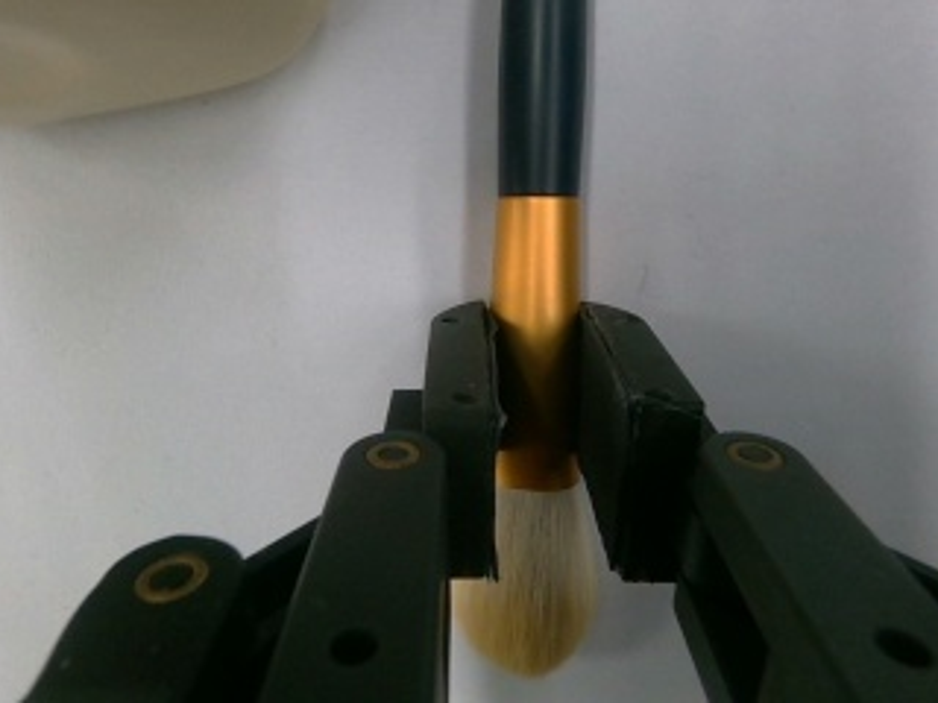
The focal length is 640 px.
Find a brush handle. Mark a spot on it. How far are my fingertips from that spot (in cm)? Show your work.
Where the fingertips would meet: at (525, 363), depth ≈ 11.2 cm
Brush handle: at (543, 95), depth ≈ 8.4 cm
Forward = object depth − fingertip depth = 8.4 − 11.2 = -2.8 cm
Right of the fingertips ≈ 0.0 cm
Down from the fingertips ≈ -3.6 cm
Total distance = √(forward² + right² + down²) = √((-2.8)² + 0.0² + (-3.6)²) = 4.6 cm
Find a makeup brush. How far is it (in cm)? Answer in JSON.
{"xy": [526, 610], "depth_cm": 9.7}
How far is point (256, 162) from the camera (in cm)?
10.9
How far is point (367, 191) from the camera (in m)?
0.108
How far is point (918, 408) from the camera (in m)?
0.109
